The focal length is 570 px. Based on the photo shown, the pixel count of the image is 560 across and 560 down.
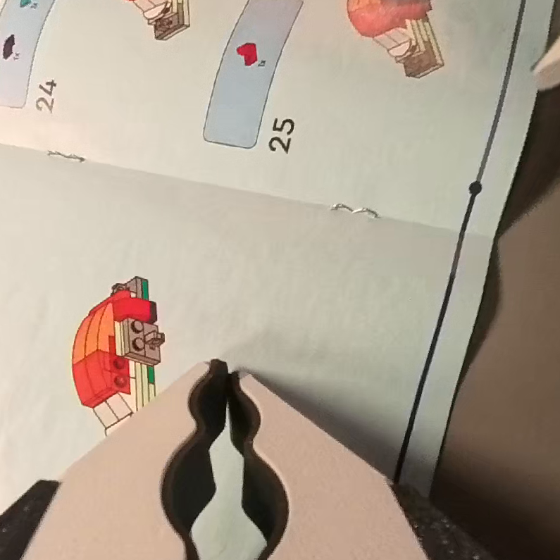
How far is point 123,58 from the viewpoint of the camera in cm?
20.5

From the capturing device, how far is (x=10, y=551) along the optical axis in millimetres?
71

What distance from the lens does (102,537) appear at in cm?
7.5

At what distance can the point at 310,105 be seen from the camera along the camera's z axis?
0.635ft

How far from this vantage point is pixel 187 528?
0.312ft

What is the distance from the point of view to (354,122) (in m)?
0.19

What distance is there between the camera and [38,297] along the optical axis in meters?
0.17
